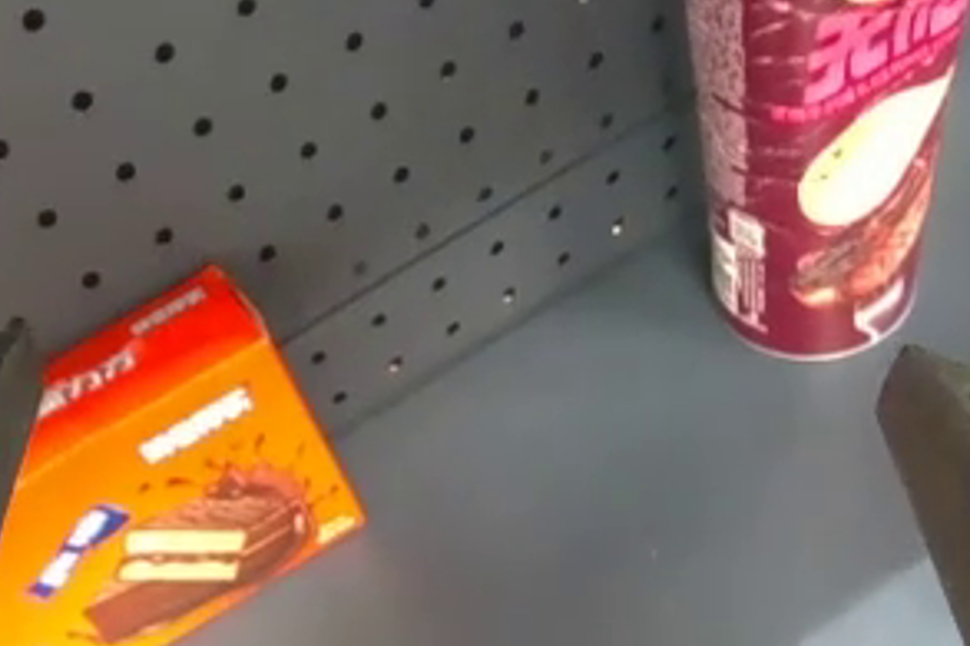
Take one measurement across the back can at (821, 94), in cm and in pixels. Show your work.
True size ≈ 6.8 cm
Endpoints: (696, 94), (948, 94)
Apparent size = 948 - 696 = 252 px
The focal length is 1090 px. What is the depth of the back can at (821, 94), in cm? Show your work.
Depth = focal length * true size / apparent size = 1090 * 6.8 / 252 = 29.4 cm
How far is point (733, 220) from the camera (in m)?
0.340
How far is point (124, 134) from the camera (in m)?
0.293
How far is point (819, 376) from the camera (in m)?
0.369
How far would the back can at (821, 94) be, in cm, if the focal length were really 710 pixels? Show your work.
Depth = focal length * true size / apparent size = 710 * 6.8 / 252 = 19.2 cm
